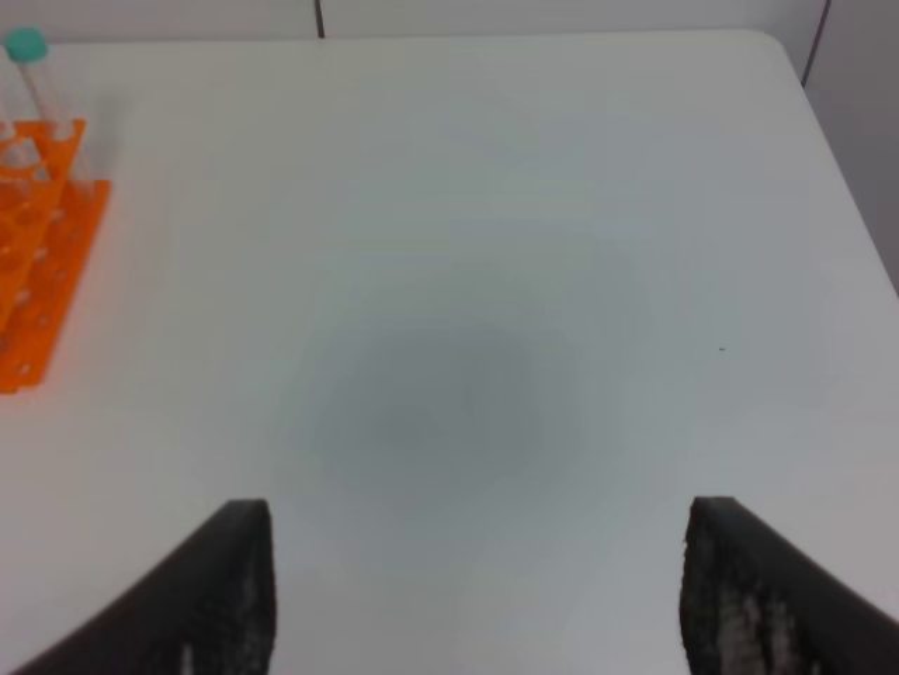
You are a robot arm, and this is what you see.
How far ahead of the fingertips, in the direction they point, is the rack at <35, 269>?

That'd be 366 millimeters.

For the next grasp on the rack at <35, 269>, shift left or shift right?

Left, judging by the image.

